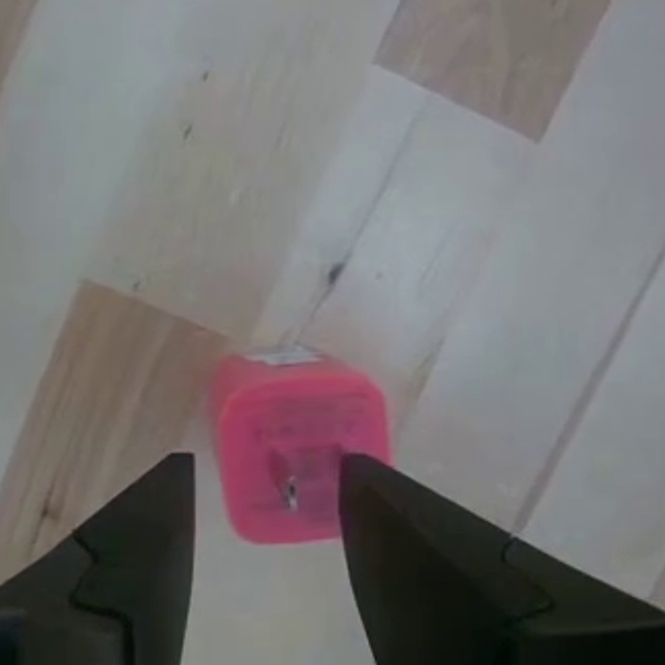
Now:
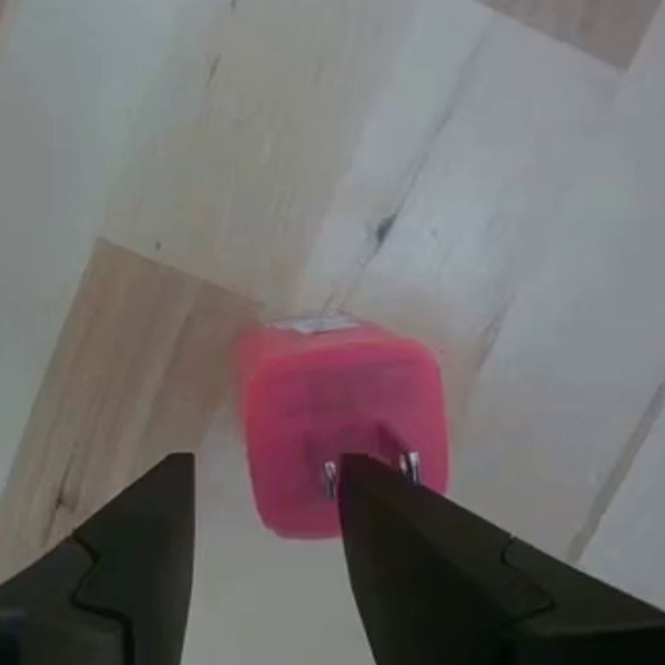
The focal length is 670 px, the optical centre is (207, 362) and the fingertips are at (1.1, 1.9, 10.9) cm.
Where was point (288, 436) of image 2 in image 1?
[256, 454]
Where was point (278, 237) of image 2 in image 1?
[243, 279]
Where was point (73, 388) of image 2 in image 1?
[59, 409]
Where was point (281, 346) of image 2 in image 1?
[250, 376]
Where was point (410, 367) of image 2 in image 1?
[355, 395]
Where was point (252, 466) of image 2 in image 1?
[224, 479]
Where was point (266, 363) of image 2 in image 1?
[236, 390]
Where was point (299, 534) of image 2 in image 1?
[268, 541]
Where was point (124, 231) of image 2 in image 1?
[106, 274]
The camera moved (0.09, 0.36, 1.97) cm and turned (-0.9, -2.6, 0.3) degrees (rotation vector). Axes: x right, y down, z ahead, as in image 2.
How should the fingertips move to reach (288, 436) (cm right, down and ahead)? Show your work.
Match in image 1: (256, 454)
Lens distortion: small
Corrected for the turn = (256, 454) rotated by (0.9, 2.6, -0.3) degrees = (287, 443)
Parallax in y = 443 − 436 = 7 px, too small to triangulate
Depth by eye ≈ 11.0 cm
Right of the camera = (x − centre x) × depth ÷ focal length = (288 − 207) × 11.0 ÷ 670 = 1.3 cm
Down from the camera = (y − centre y) × depth ÷ focal length = (436 − 362) × 11.0 ÷ 670 = 1.2 cm
From the fingertips = (right, down, depth) − fingertips = (1.3, 1.2, 11.0) − (1.1, 1.9, 10.9) = (0.2, -0.7, 0.1) cm
Is that point where the fingertips would close? yes
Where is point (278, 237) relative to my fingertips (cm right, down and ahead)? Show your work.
Match in image 1: (243, 279)
Lens distortion: small
Corrected for the turn = (243, 279) rotated by (0.9, 2.6, -0.3) degrees = (273, 268)
Parallax in y = 268 − 237 = 31 px
Pixels from centre = 268 − 362 = -94 px
Depth = (focal length × move down − pixels from centre × move ahead) ÷ parallax = (670 × 0.36 − (-94) × 1.97) ÷ 31 = (241.2 − (-185.18)) ÷ 31 = 426.38 ÷ 31 = 13.8 cm
Right of the camera = (x − centre x) × depth ÷ focal length = (278 − 207) × 13.8 ÷ 670 = 1.5 cm
Down from the camera = (y − centre y) × depth ÷ focal length = (237 − 362) × 13.8 ÷ 670 = -2.6 cm
From the fingertips = (right, down, depth) − fingertips = (1.5, -2.6, 13.8) − (1.1, 1.9, 10.9) = (0.4, -4.5, 2.9) cm
Is that point where the fingertips would close? no
